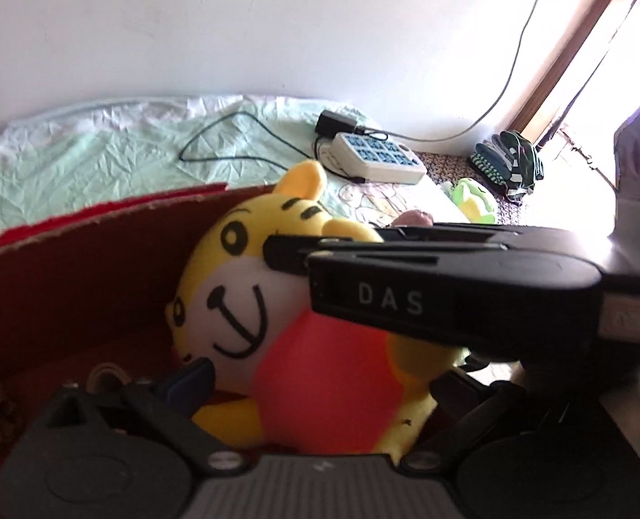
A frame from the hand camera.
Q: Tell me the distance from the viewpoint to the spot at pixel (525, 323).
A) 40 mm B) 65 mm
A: B
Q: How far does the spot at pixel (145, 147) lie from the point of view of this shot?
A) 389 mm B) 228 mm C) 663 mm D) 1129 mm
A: A
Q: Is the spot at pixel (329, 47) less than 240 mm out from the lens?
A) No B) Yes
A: A
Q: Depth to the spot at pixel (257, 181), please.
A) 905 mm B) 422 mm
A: B
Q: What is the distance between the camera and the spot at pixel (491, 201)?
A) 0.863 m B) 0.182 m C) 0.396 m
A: A
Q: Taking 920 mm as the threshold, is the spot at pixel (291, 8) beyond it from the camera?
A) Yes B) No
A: B
